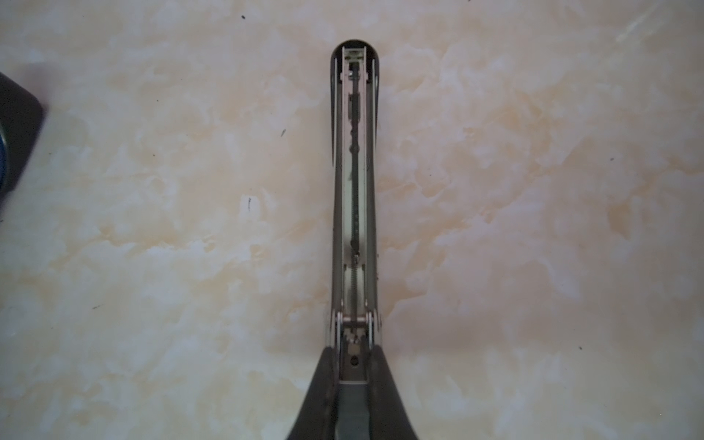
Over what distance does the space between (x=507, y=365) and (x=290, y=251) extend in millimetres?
132

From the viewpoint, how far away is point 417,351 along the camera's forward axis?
0.437 feet

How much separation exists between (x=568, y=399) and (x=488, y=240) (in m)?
0.085

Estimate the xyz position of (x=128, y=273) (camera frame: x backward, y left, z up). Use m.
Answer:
(-0.143, 0.129, -0.028)

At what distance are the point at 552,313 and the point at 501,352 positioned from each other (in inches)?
1.41

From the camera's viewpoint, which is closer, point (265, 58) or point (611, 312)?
point (611, 312)

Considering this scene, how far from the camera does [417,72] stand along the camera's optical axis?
0.550ft

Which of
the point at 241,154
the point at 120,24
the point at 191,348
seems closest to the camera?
the point at 191,348

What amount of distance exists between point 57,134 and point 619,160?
36.1 cm

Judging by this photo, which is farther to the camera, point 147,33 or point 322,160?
point 147,33

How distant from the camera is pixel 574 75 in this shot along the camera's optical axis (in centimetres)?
16.6

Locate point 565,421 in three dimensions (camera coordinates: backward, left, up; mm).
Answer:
(-126, -111, -97)

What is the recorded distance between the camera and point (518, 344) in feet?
0.438

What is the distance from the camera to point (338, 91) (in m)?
0.139

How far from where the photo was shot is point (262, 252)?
0.144 metres

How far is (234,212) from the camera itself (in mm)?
149

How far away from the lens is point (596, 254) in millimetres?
143
